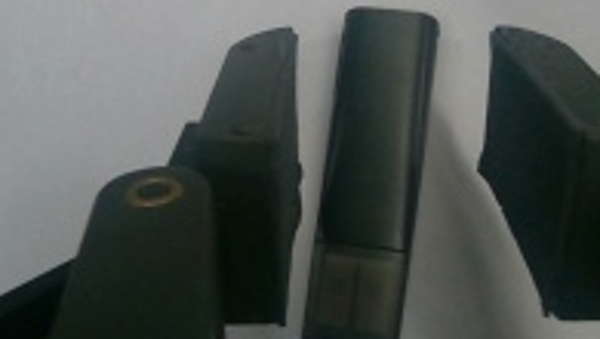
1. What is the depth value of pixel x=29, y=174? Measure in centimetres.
13.3 cm
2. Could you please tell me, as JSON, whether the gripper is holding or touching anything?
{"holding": null, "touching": null}
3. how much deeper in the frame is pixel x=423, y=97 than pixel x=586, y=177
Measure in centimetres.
4.5 cm
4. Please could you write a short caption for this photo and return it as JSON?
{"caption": "A dark, shiny, elongated object between open gripper jaws"}
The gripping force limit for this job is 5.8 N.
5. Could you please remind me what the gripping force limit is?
5.8 N
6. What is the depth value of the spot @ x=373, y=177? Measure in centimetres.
11.6 cm
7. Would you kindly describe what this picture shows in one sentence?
Two dark gripper fingers are open on either side of a long, dark, glossy object with a paler section at its lower end, against a plain pale grey surface.
